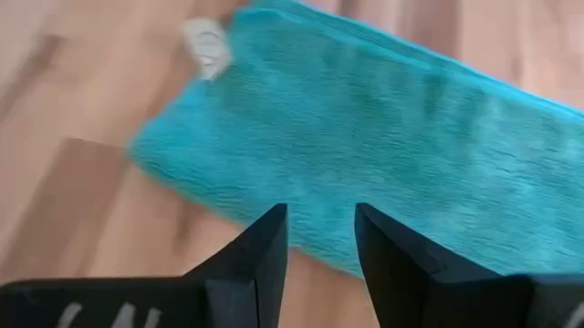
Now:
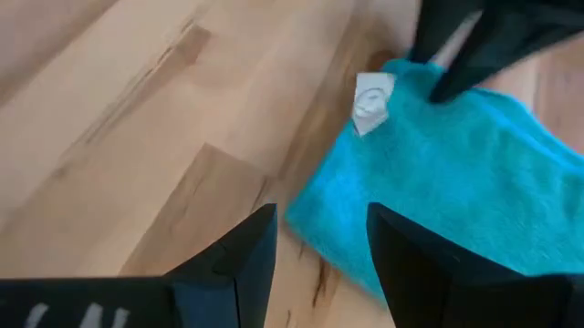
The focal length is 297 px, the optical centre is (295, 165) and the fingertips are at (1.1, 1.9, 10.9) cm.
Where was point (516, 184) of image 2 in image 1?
[372, 96]
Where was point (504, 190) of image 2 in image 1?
[360, 104]
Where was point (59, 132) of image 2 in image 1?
out of view
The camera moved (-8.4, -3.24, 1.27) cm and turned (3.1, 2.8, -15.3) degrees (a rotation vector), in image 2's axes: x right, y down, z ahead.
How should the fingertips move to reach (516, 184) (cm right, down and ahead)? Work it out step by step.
Same point in image 1: (372, 96)
Lens distortion: small
Corrected for the turn = (372, 96) rotated by (-3.1, -2.8, 15.3) degrees = (369, 134)
Shift in x = 369 - 516 = -147 px
Pixels from centre = 369 - 295 = 74 px
Depth = (focal length * move right - pixels from centre * move ahead) / shift = (297 * (-8.4) - 74 * 1.27) / (-147) = (-2494.8 - 93.98) / (-147) = -2588.78 / (-147) = 17.6 cm
Right of the camera = (x - centre x) * depth / focal length = (516 - 295) * 17.6 / 297 = 13.1 cm
Down from the camera = (y - centre y) * depth / focal length = (184 - 165) * 17.6 / 297 = 1.1 cm
From the fingertips = (right, down, depth) - fingertips = (13.1, 1.1, 17.6) - (1.1, 1.9, 10.9) = (12.0, -0.8, 6.7) cm
Between the fingers? no
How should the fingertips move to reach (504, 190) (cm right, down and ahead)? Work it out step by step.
Same point in image 1: (360, 104)
Lens distortion: small
Corrected for the turn = (360, 104) rotated by (-3.1, -2.8, 15.3) degrees = (356, 138)
Shift in x = 356 - 504 = -148 px
Pixels from centre = 356 - 295 = 61 px
Depth = (focal length * move right - pixels from centre * move ahead) / shift = (297 * (-8.4) - 61 * 1.27) / (-148) = (-2494.8 - 77.47) / (-148) = -2572.27 / (-148) = 17.4 cm
Right of the camera ~ 12.4 cm
Down from the camera ~ 1.5 cm
From the fingertips = (right, down, depth) - fingertips = (12.4, 1.5, 17.4) - (1.1, 1.9, 10.9) = (11.3, -0.4, 6.5) cm
Between the fingers? no
